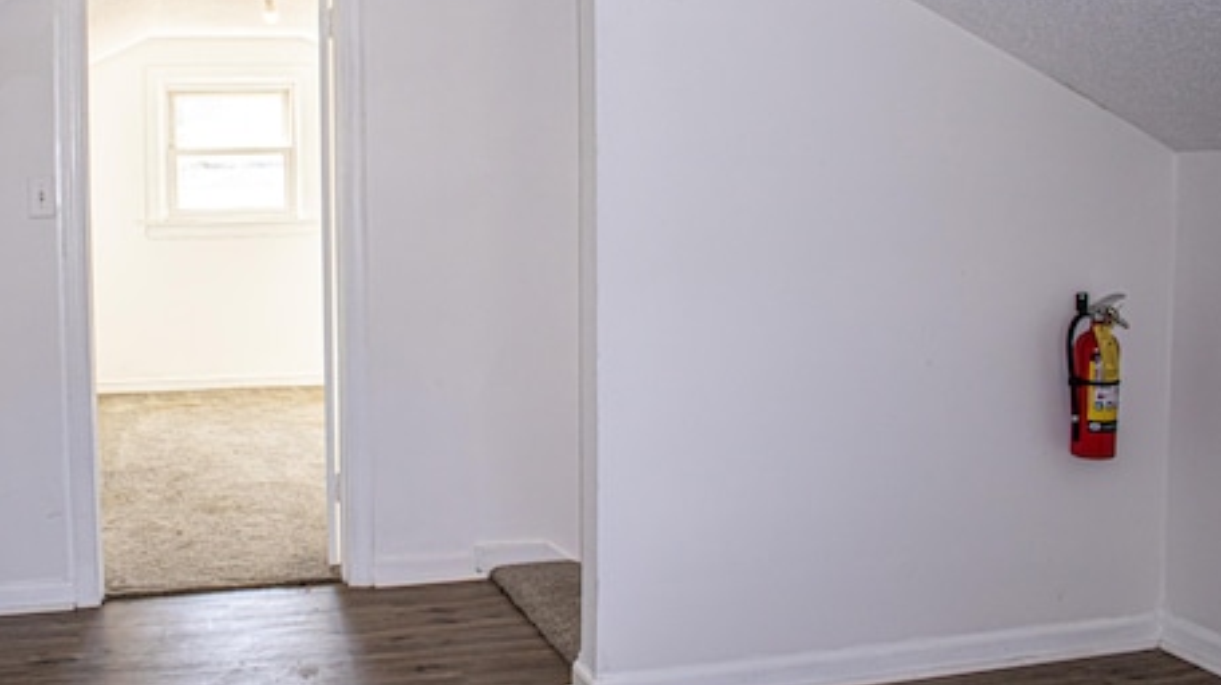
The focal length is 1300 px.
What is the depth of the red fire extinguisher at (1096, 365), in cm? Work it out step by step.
Edges: (1099, 297), (1084, 459)
Physical size ≈ 39.1 cm
Apparent size = √((1099 - 1084)² + (459 - 297)²) = 163 px
Distance = focal length · physical size / apparent size = 1300 · 39.1 / 163 = 311.8 cm
